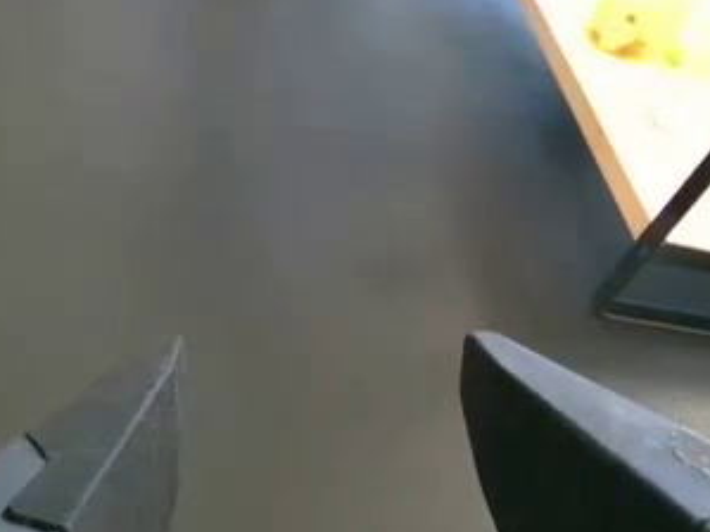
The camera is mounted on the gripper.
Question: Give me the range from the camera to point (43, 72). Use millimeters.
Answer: Approx. 332 mm

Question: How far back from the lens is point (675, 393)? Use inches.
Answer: Approx. 12.6 in

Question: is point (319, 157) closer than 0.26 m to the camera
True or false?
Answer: False

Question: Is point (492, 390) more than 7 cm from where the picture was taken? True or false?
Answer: True

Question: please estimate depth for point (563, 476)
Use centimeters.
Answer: Approx. 8.2 cm

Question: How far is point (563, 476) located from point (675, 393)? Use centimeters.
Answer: Approx. 26.2 cm

